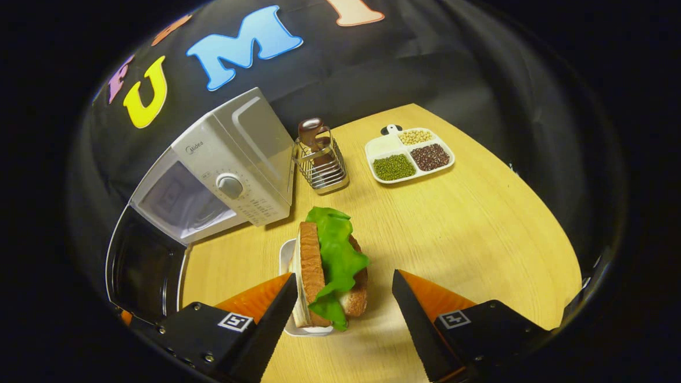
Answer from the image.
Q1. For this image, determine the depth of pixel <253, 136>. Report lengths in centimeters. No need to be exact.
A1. approx. 29 cm

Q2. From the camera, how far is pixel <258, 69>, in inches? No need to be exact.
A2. approx. 15 in

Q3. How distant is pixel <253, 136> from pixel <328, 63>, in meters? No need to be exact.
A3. approx. 0.35 m

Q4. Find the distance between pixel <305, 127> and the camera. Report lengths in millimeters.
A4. approx. 199 mm

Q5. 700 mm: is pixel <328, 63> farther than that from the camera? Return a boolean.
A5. false

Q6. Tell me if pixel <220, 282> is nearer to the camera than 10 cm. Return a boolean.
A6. false

